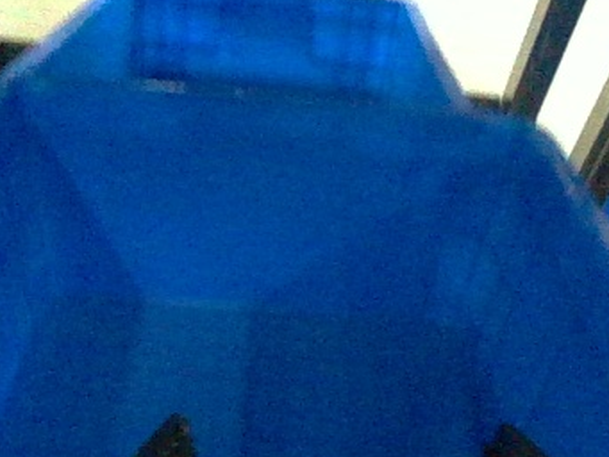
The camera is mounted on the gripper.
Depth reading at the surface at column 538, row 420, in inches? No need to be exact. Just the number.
14
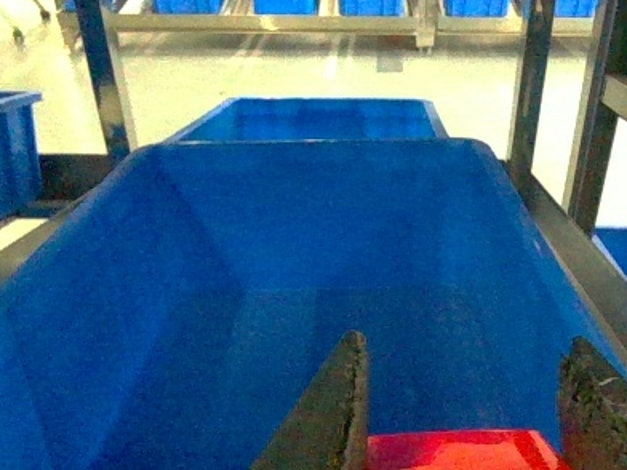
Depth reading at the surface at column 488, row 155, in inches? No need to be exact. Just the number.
22
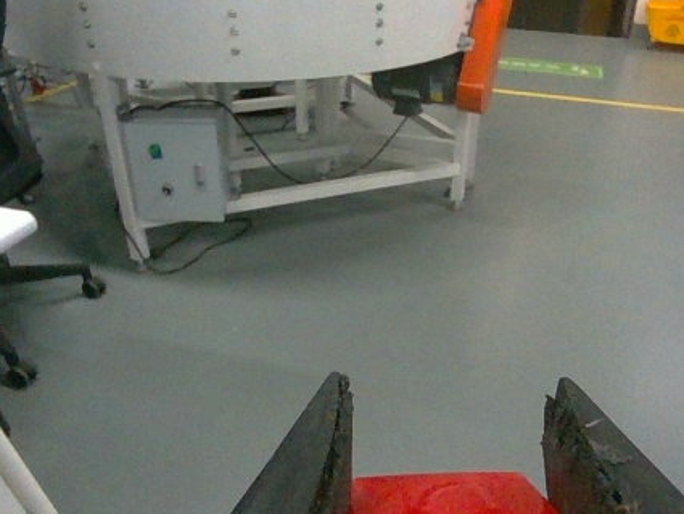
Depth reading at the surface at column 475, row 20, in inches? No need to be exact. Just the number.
78
